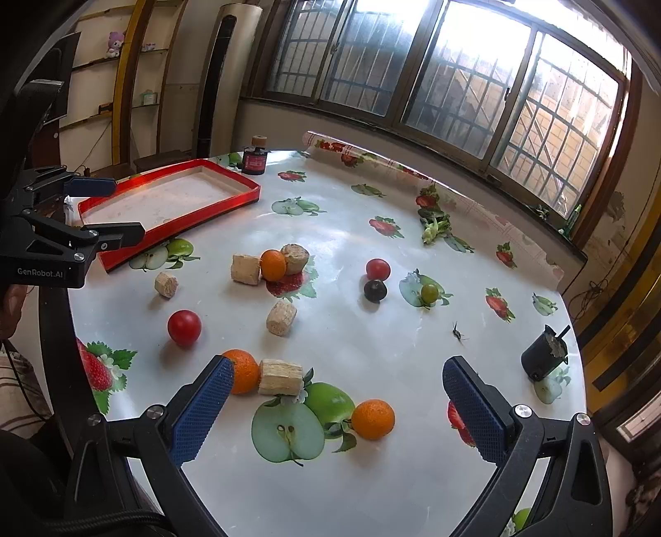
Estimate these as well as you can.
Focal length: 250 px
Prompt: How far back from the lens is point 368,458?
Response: 17.1 centimetres

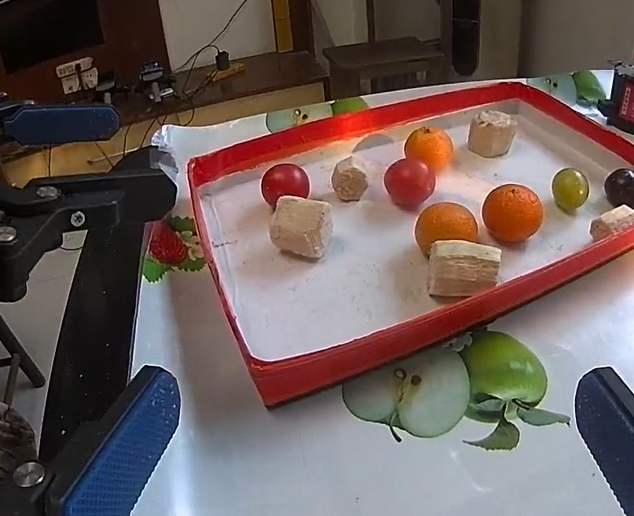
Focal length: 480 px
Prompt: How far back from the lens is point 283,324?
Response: 24.5 centimetres

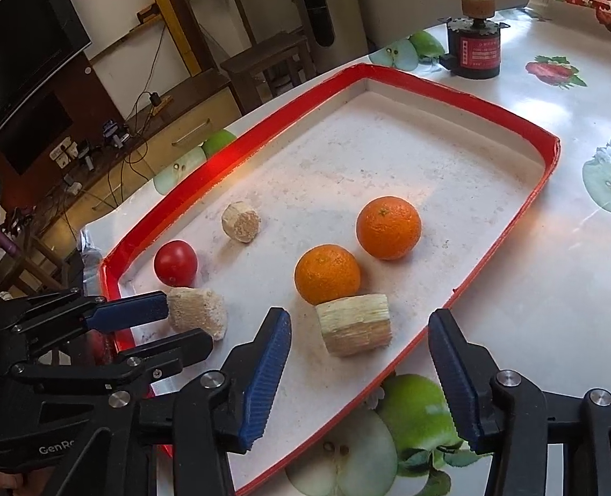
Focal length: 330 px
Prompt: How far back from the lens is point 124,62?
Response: 149.6 centimetres

